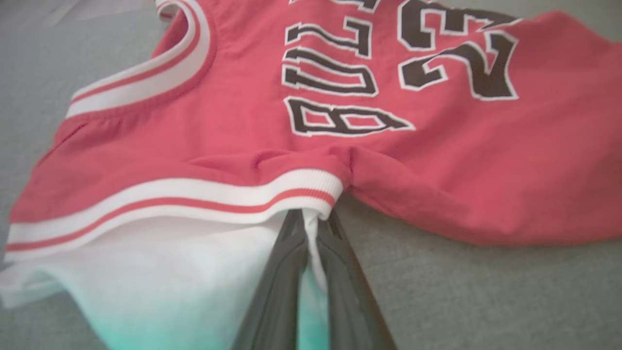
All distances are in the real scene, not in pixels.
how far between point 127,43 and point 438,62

24.5 cm

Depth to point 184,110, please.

14.1 cm

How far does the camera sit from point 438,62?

13.9 cm

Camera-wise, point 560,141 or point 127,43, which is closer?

point 560,141

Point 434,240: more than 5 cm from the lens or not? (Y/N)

Y

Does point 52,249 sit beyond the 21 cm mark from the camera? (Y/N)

N

